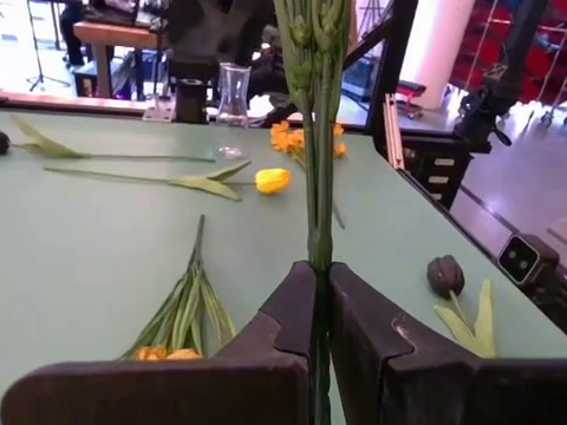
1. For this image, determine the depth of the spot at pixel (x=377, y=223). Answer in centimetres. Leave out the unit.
50.4
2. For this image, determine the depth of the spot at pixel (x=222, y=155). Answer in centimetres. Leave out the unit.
62.3
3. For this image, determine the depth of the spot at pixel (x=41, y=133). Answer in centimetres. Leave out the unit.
59.8
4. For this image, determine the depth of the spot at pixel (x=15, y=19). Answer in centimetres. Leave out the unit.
329.1
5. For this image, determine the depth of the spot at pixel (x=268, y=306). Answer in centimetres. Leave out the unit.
7.8
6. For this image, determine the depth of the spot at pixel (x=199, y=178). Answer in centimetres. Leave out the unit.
53.0
